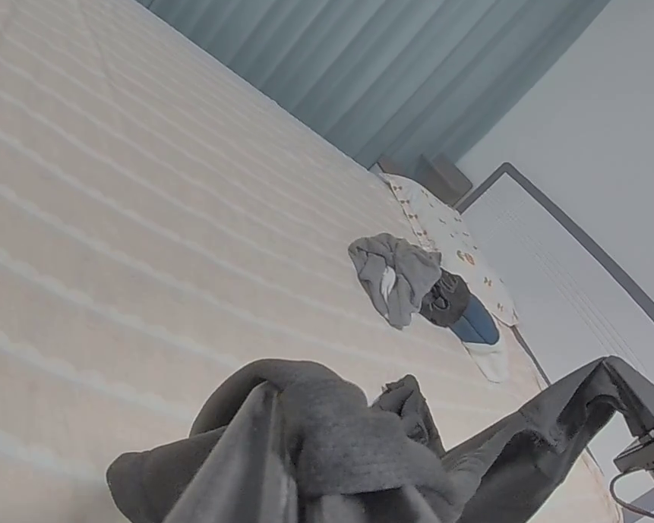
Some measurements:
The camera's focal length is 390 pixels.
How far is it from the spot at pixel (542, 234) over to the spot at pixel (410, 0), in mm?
~1142mm
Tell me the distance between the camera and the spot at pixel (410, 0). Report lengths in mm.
~1458mm
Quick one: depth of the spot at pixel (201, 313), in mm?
~443mm
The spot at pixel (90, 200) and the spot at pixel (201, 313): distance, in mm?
~187mm
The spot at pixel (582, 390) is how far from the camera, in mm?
~290mm
